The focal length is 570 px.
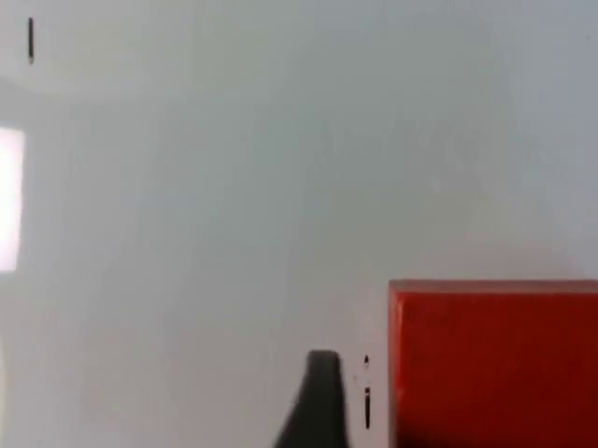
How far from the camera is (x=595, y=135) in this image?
15.6 centimetres

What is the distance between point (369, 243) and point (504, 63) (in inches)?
2.48

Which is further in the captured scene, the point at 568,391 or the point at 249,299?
the point at 249,299

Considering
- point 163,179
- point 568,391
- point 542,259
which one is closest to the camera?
point 568,391

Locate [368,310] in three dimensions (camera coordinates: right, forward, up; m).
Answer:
(0.020, 0.163, -0.020)

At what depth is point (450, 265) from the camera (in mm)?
160

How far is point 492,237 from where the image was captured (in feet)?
0.522

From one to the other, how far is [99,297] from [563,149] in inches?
5.61

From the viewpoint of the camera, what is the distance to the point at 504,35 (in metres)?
0.162

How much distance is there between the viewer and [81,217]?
181mm

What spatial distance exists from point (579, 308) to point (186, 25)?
0.139 metres

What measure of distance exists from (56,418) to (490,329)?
0.450ft

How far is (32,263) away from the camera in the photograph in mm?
183

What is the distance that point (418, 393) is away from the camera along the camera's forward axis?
0.349 feet

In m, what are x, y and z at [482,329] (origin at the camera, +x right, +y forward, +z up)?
(0.034, 0.105, -0.016)

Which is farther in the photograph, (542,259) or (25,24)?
(25,24)

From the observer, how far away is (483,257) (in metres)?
0.159
